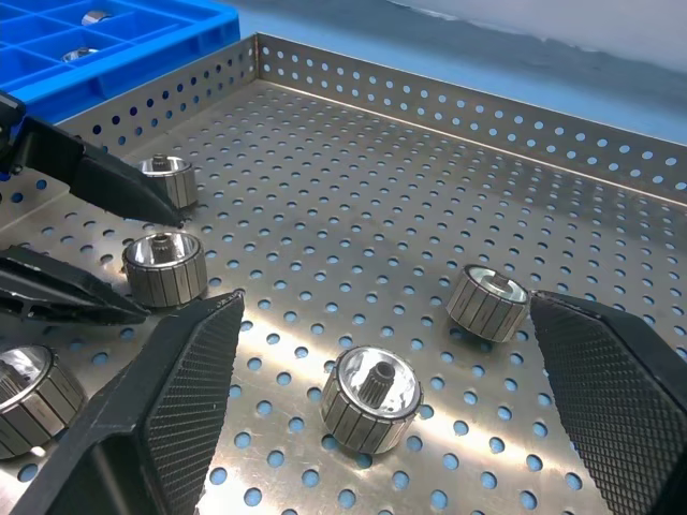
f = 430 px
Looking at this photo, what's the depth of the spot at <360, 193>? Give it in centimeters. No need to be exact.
30 centimeters
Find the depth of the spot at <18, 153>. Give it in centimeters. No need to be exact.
18 centimeters
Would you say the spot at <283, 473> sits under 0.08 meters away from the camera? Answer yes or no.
no
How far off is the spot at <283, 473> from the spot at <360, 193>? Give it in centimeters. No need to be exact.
19 centimeters
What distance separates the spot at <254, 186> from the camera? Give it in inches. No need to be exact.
12 inches
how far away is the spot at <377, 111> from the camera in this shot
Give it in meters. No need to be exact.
0.39 meters
